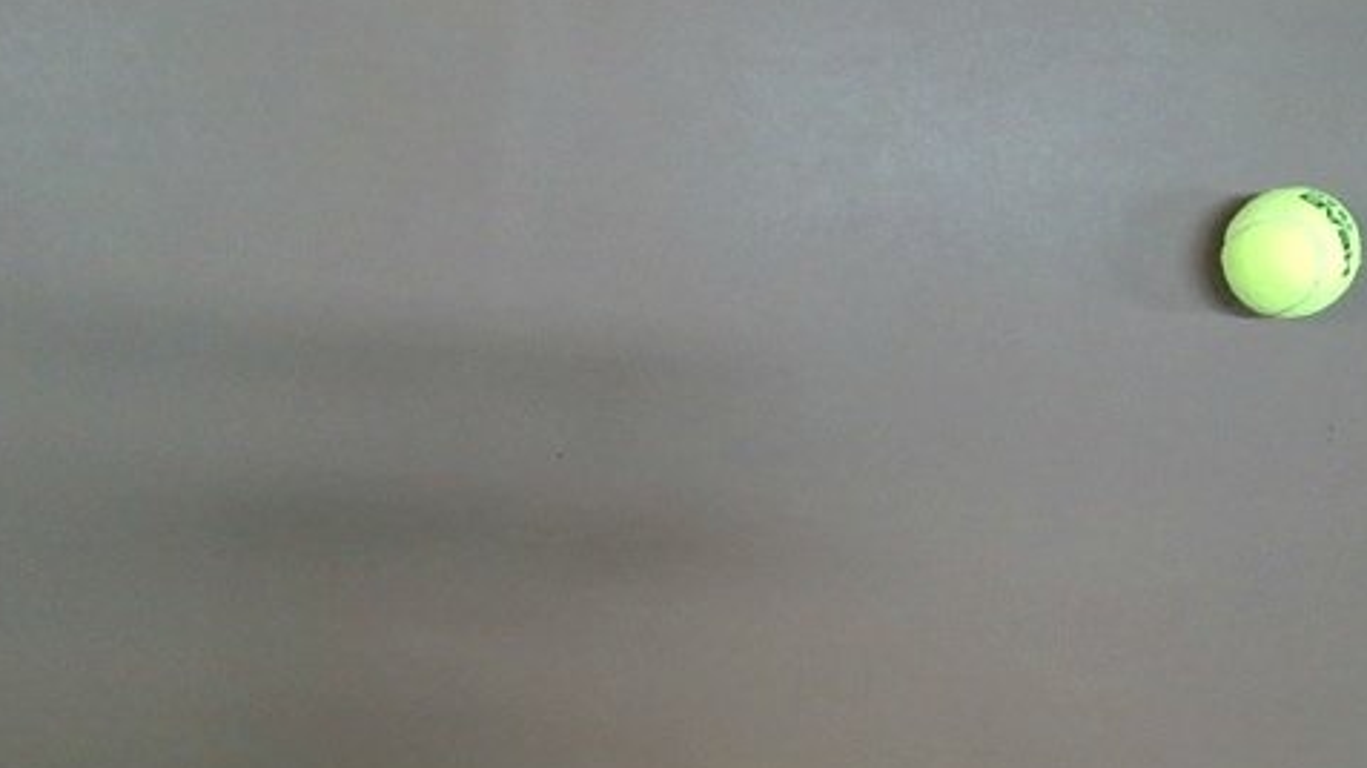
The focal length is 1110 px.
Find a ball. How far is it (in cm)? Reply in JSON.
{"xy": [1293, 239], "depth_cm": 55.2}
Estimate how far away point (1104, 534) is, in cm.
63.6
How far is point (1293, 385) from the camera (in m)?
0.624
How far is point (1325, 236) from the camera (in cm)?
55.0
